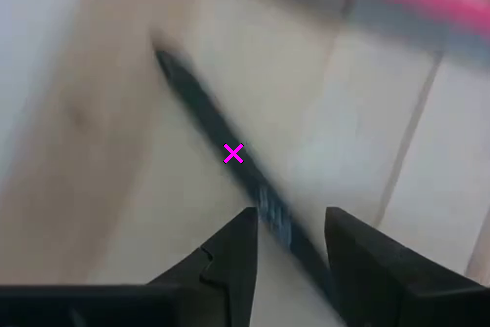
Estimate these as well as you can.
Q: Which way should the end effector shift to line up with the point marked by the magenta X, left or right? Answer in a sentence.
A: From the hand's current position, the point marked by the magenta X is to the left.
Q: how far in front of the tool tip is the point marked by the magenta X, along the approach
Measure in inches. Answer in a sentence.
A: Only counting the approach direction, the point marked by the magenta X is forward of the fingertip plane by 0.6 inches.
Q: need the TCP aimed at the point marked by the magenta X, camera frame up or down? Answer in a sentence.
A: In the camera picture, the vertical way to aim at the point marked by the magenta X is up.
